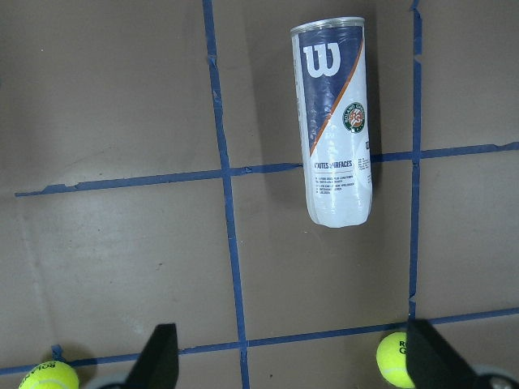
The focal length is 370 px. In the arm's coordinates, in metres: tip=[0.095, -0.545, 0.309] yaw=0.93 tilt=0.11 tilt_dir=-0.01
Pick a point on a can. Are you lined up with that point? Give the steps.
Can: at (327, 46)
Spot straight below the gripper: (255, 196)
Gap right in the image ≈ 0.069 m
Gap up in the image ≈ 0.161 m
Image right, in the arm's axes = (cos(yaw), sin(yaw)) = (cos(0.93), sin(0.93)) = (0.598, 0.802)
Image up, in the arm's axes = (-sin(yaw), cos(yaw)) = (-0.802, 0.598)
Move = gap right * image right + gap up * image up = 0.069 * (0.598, 0.802) + 0.161 * (-0.802, 0.598) = (-0.088, 0.152) m
New position = tip + move = (0.095, -0.545) + (-0.088, 0.152) = (0.007, -0.393) m
Length of the move = sqrt((-0.088)^2 + 0.152^2) = 0.176 m
Lined up (within 0.02 m)? 0.176 >= 0.02, so no
